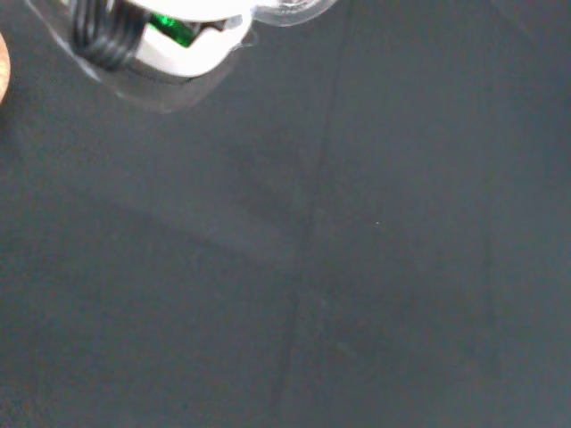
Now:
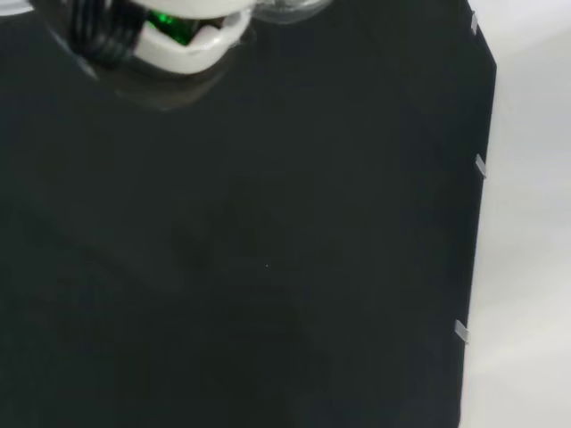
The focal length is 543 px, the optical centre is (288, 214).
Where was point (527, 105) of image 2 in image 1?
out of view
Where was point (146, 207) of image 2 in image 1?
[239, 185]
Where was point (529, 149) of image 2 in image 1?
out of view
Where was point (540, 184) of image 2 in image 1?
out of view
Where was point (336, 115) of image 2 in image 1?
[419, 50]
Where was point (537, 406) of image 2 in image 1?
out of view
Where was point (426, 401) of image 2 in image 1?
out of view
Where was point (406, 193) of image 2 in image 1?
[518, 118]
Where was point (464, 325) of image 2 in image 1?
out of view
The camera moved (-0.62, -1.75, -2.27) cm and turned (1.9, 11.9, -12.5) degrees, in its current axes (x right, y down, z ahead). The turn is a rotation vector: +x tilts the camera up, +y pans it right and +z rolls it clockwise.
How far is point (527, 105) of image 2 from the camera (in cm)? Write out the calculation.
In image 1: out of view, so can't triangulate
Depth ~ 92.1 cm
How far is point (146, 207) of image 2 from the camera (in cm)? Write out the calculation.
In image 1: (239, 185)
Lens distortion: small
Corrected for the turn = (239, 185) rotated by (-1.9, -11.9, 12.5) degrees = (128, 179)
Disparity in y = 179 - 207 = -28 px
Pixels from centre = 179 - 214 = -35 px
Depth = (focal length * move down - pixels from centre * move ahead) / disparity = (543 * (-1.75) - (-35) * (-2.27)) / (-28) = (-950.25 - 79.45) / (-28) = -1029.7 / (-28) = 36.8 cm
